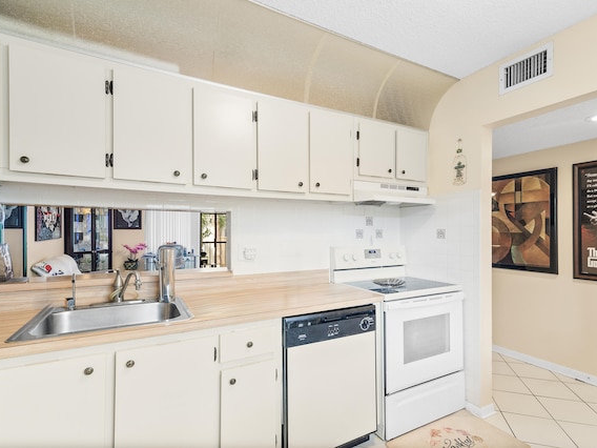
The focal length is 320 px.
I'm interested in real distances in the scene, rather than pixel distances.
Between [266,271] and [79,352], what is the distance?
1.27m

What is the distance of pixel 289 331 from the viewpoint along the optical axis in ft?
5.76

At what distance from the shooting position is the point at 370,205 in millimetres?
2819

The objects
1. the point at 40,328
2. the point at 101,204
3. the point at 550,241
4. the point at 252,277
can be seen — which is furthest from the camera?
the point at 550,241

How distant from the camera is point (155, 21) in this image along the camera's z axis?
175 centimetres

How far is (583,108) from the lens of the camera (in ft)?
7.25

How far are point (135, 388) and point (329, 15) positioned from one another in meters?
2.15

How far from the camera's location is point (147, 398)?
4.75 feet

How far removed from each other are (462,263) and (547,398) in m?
1.38

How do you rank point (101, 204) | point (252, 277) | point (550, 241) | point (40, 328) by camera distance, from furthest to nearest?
point (550, 241), point (252, 277), point (101, 204), point (40, 328)

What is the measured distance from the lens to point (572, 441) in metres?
2.02

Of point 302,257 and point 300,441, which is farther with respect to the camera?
point 302,257

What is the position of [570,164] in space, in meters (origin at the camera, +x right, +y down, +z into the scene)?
(2.64, -0.58, 2.95)

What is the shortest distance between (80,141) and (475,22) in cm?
228

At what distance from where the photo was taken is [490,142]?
2394 mm

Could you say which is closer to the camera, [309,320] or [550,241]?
[309,320]

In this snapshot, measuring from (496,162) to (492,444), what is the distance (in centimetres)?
292

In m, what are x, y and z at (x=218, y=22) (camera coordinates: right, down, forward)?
(-0.45, -1.15, 1.82)

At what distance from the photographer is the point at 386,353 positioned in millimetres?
2054

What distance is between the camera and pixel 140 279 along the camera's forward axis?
2.00m

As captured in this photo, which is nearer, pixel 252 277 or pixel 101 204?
pixel 101 204

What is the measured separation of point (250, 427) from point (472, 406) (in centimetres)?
174

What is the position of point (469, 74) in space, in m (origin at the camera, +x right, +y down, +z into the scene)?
(1.33, -1.17, 2.40)
